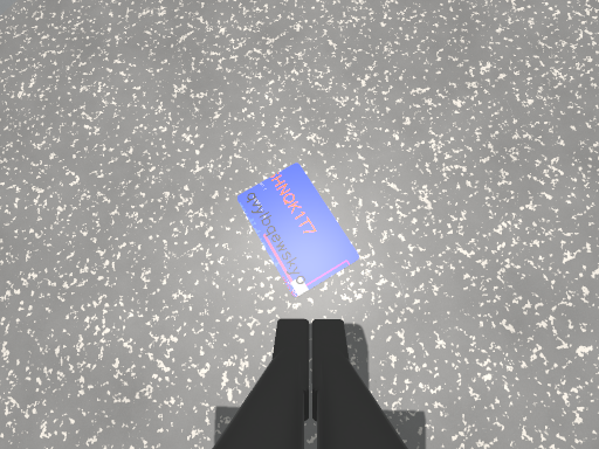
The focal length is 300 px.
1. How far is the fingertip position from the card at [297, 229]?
about 12.7 cm
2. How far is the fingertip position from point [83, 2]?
about 36.1 cm
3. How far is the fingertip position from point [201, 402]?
about 14.3 cm
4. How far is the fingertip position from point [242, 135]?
about 18.4 cm
